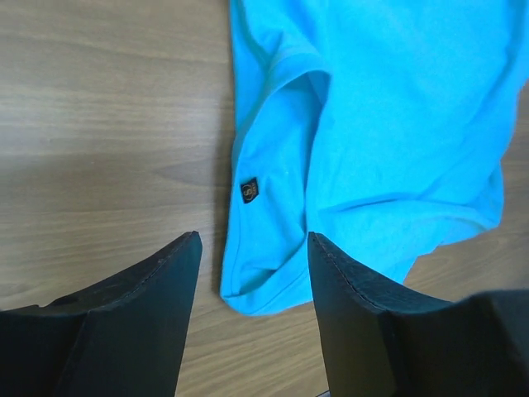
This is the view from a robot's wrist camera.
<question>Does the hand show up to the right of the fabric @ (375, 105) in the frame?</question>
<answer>No</answer>
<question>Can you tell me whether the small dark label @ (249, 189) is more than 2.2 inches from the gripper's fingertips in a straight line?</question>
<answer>Yes</answer>
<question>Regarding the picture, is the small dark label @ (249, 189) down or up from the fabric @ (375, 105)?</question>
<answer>Down</answer>
